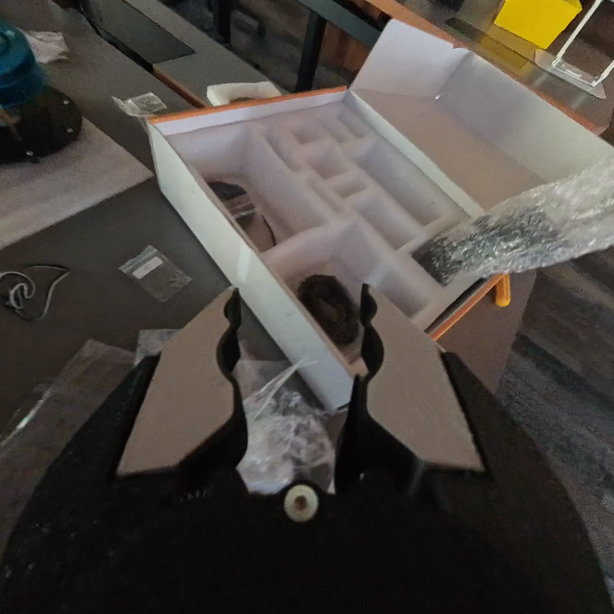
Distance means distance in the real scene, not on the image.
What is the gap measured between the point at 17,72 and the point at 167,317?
28.8 cm

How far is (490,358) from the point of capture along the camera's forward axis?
1.217ft

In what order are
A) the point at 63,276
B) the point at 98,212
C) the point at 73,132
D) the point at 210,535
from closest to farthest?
1. the point at 210,535
2. the point at 63,276
3. the point at 98,212
4. the point at 73,132

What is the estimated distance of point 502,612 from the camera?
39mm

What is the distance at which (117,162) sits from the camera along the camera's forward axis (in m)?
0.372

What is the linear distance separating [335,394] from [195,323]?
172mm

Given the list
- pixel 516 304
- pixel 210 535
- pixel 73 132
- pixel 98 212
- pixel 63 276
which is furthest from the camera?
pixel 516 304

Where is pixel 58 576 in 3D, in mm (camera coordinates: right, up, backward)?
(-39, -43, -44)

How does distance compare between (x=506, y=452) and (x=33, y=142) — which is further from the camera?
(x=33, y=142)

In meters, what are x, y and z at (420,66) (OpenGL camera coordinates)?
(0.189, 0.400, -0.505)

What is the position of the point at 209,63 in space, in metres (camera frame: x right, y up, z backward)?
(-0.177, 0.437, -0.540)

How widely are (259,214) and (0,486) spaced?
13.39 inches

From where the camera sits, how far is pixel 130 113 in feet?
1.386

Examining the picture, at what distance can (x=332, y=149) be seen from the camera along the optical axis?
38.5 cm

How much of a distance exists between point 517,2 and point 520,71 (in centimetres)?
29.9

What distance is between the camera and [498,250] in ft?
0.893

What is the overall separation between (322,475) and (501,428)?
0.210 metres

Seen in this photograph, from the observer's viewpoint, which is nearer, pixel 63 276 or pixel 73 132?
pixel 63 276

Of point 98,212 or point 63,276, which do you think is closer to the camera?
point 63,276

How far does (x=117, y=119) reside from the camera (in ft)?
1.352

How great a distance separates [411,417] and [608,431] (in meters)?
1.793

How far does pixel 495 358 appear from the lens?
37.3 centimetres

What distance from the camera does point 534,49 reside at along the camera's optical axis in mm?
960
